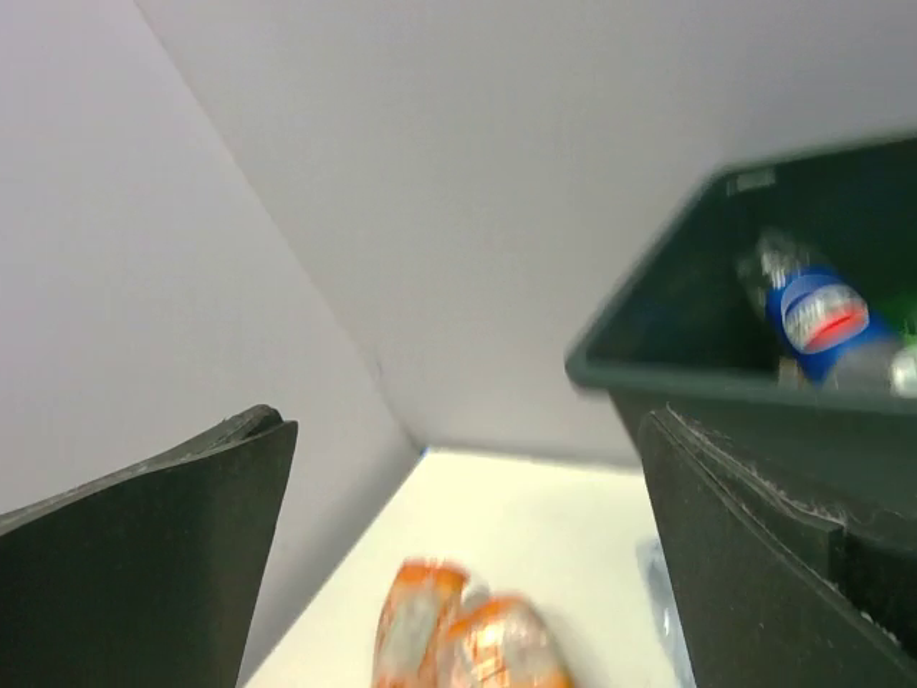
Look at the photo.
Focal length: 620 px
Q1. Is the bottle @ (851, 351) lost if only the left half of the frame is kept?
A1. yes

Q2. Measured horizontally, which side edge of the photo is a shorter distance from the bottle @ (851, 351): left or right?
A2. right

